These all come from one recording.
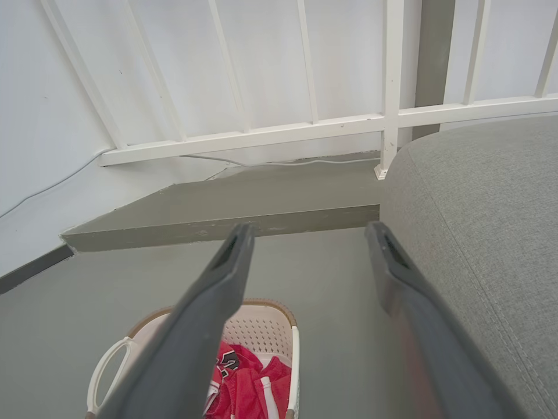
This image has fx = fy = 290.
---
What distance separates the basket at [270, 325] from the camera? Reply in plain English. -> The camera is 48.6 cm from the basket at [270, 325].
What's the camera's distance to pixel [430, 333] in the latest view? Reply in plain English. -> Looks like 6.3 cm.
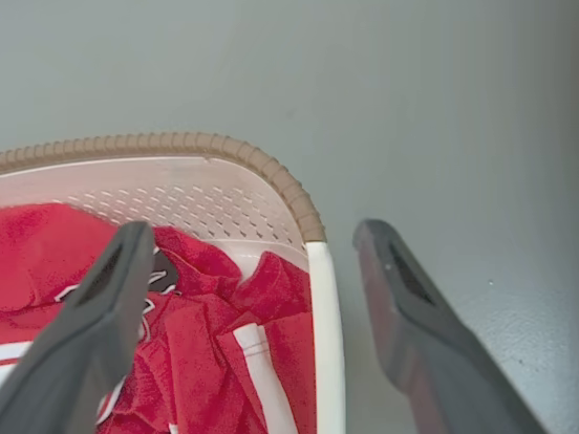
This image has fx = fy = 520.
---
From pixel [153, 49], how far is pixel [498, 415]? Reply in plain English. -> Estimated: 42.4 cm.
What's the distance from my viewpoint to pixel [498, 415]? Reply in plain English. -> 6.8 cm, roughly.
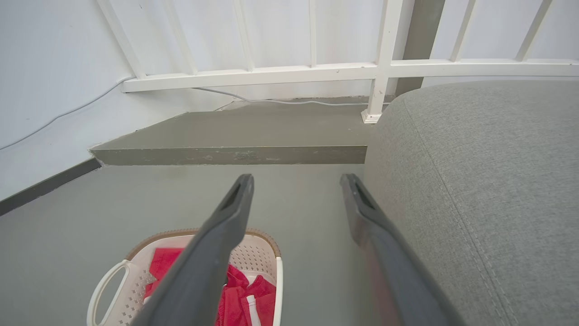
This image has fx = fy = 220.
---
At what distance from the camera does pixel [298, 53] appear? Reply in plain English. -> About 86.2 cm.
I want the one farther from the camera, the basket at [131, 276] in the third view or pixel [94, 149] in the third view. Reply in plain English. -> That's pixel [94, 149] in the third view.
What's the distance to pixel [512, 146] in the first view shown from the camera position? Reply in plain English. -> Its depth is about 33.2 cm.
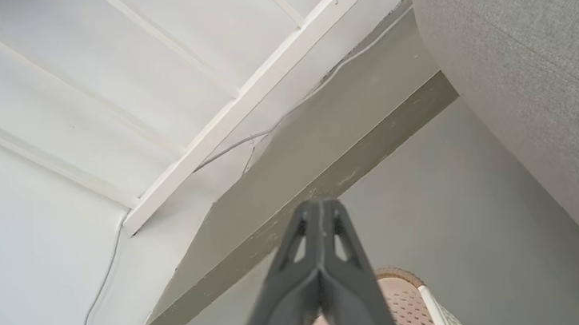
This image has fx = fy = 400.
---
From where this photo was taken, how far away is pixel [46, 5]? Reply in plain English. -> Approximately 89.6 cm.
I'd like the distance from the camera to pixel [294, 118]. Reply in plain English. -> 101.6 cm.
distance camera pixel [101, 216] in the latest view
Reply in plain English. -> Roughly 94.8 cm.
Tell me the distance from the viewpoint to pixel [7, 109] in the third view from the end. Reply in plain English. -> The camera is 46.0 cm from pixel [7, 109] in the third view from the end.
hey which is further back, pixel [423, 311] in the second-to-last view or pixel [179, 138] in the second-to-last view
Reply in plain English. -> Pixel [179, 138] in the second-to-last view is more distant.
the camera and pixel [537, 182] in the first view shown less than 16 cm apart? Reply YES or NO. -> NO
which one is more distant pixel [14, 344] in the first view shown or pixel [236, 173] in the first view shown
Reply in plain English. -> I think pixel [236, 173] in the first view shown.
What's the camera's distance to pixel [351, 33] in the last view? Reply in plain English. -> The camera is 97.0 cm from pixel [351, 33] in the last view.
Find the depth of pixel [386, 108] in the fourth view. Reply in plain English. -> 73.2 cm, roughly.
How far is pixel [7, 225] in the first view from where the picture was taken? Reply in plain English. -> 81.2 cm.
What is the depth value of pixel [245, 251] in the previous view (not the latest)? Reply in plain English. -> Its depth is about 43.7 cm.
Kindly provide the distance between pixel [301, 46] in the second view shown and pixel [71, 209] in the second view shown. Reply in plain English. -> I get 21.0 cm.
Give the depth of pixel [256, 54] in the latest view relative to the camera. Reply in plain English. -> Around 102.1 cm.
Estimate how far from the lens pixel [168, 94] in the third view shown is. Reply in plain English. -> Looks like 84.8 cm.
